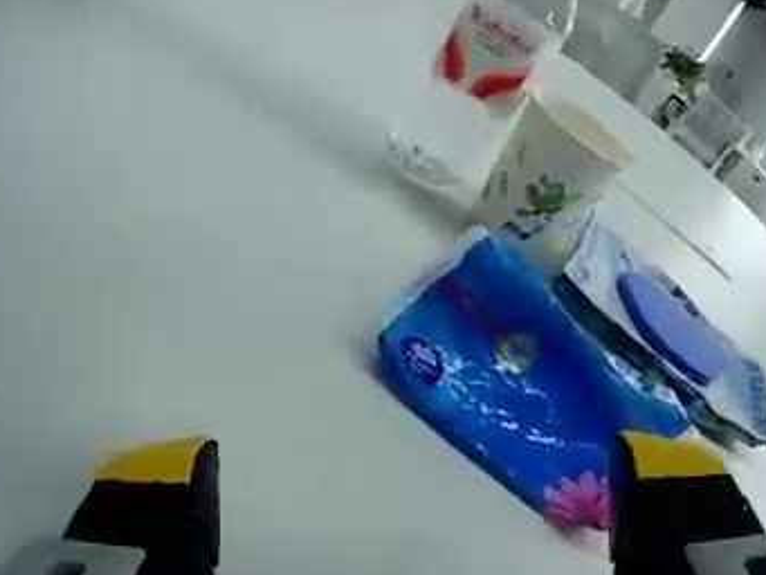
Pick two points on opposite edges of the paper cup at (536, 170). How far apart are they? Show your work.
Actual size ≈ 5.7 cm
Edges: (501, 153), (596, 200)
Size in the image = √((596 - 501)² + (200 - 153)²) = 106 px
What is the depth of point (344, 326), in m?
0.180
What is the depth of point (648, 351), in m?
0.244
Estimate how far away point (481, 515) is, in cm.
14.6
